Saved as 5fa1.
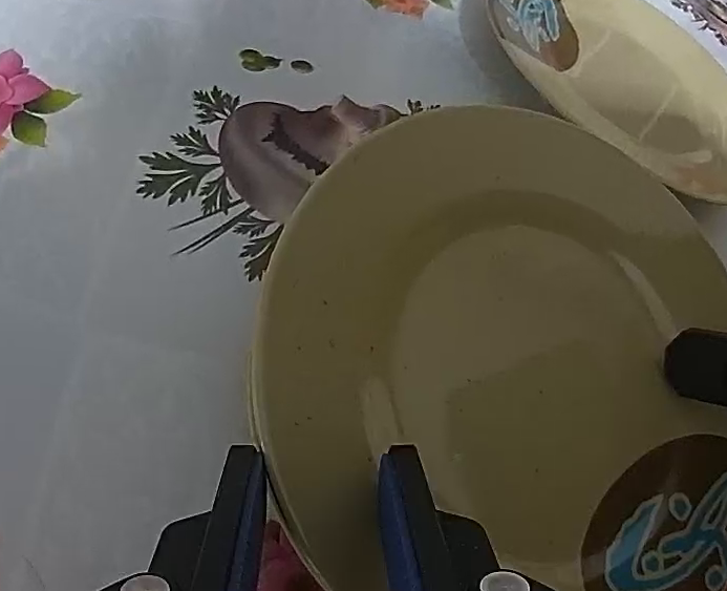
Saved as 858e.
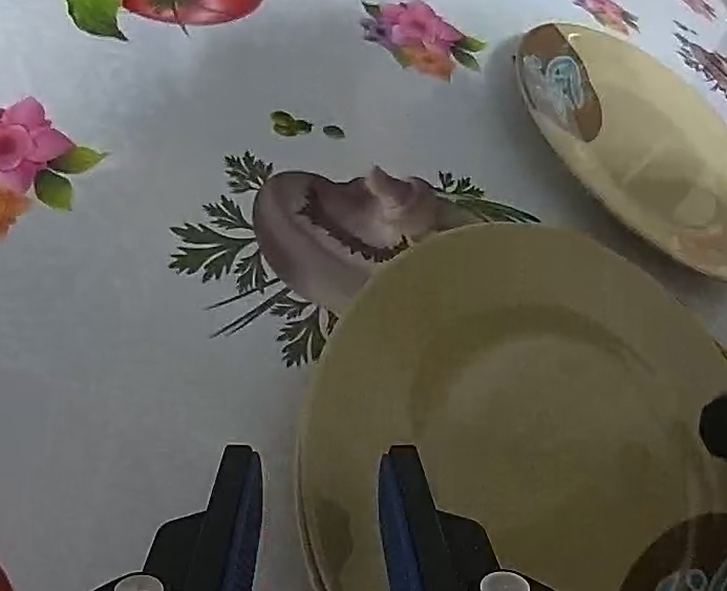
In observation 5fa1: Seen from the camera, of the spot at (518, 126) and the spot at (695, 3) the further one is the spot at (695, 3).
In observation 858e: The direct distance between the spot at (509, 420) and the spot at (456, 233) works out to 2.0 inches.
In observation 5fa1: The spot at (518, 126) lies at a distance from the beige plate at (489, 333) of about 2.3 inches.
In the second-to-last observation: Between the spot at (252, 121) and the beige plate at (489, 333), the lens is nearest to the beige plate at (489, 333).
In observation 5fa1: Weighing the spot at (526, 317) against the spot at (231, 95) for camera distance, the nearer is the spot at (526, 317).
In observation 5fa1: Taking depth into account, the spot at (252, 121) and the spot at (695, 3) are 13.8 inches apart.
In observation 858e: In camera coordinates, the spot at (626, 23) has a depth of 14.2 inches.
